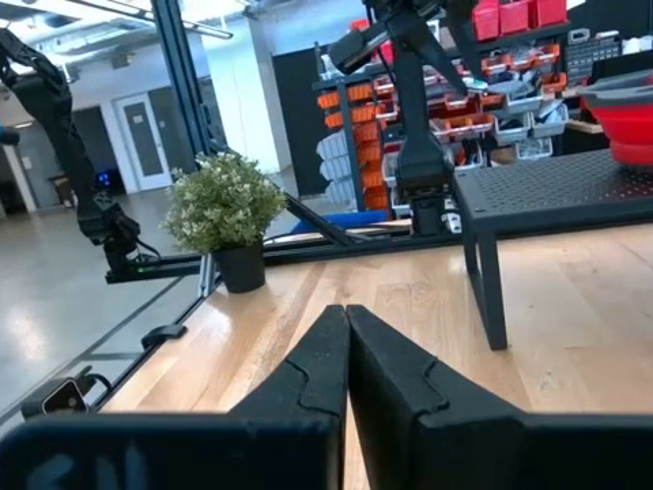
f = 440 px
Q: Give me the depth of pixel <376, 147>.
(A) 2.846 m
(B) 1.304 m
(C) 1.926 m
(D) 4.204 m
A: (A)
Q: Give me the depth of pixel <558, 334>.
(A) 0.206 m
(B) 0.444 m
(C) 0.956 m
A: (B)
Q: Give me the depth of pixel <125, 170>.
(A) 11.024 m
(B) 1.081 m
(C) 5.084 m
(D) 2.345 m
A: (C)
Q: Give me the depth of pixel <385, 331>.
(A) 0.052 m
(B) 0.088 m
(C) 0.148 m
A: (B)
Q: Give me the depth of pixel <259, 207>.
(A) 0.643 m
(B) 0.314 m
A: (A)
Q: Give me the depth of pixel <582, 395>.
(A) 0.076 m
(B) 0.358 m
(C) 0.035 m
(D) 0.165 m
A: (B)
